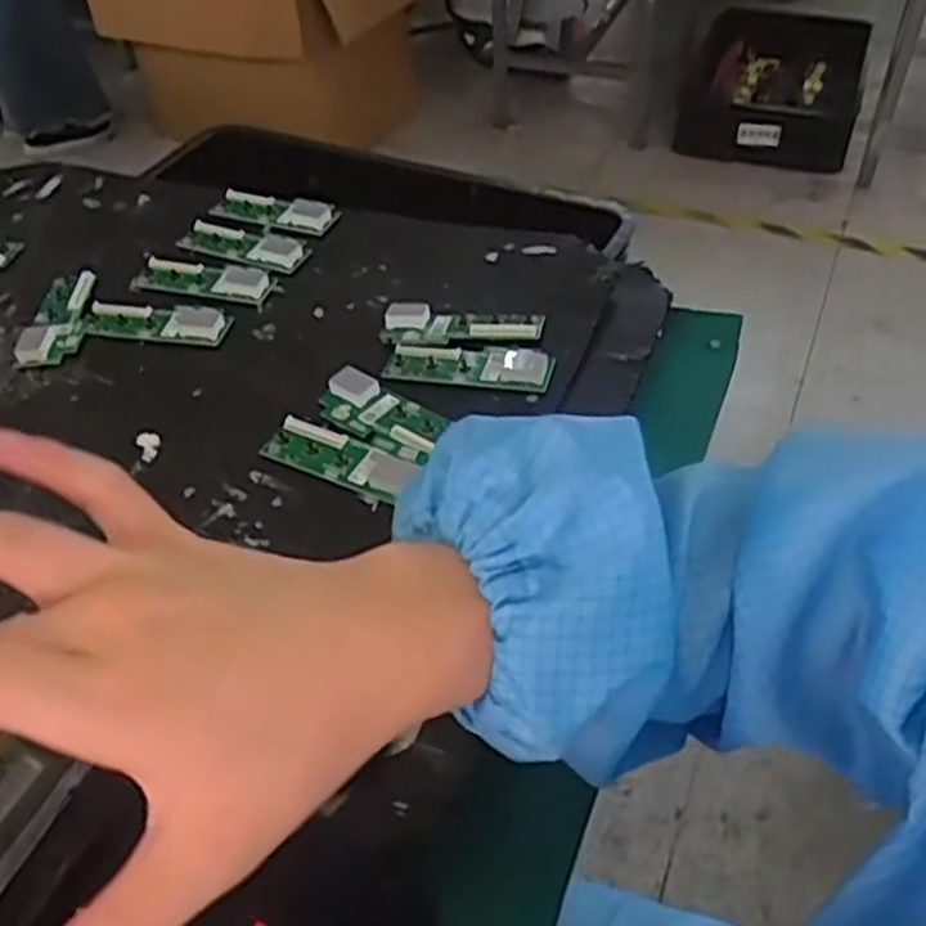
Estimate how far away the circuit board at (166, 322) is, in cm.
62.5
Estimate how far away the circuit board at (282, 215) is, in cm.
71.1
